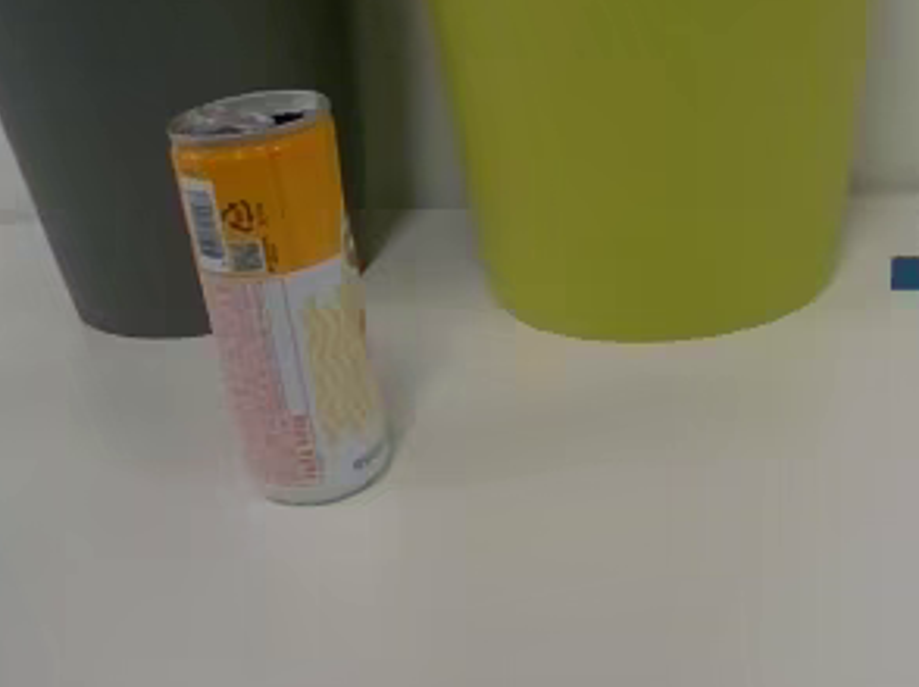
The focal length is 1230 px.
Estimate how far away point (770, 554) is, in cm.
37.2
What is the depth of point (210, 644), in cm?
37.1
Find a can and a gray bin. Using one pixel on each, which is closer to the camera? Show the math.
Can: pixel (286, 298), depth ≈ 39.2 cm
Gray bin: pixel (154, 48), depth ≈ 50.0 cm
Compare the depths: 39.2 < 50.0
Closer: can
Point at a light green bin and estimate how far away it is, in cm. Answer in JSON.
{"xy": [657, 1], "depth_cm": 43.0}
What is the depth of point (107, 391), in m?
0.542
